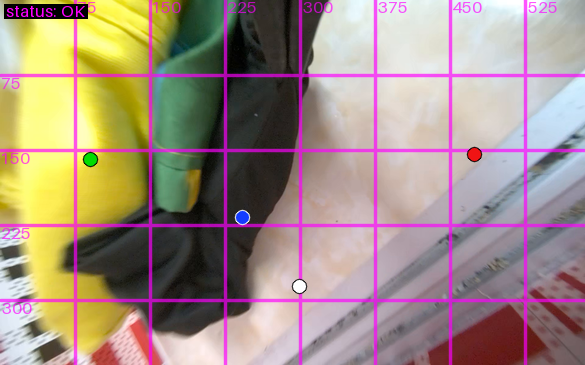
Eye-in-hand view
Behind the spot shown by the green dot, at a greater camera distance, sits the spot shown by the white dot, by 0.054m.
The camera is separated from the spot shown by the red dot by 0.108m.
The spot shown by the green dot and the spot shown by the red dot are 0.198m apart.
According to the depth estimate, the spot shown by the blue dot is 0.138m from the camera.
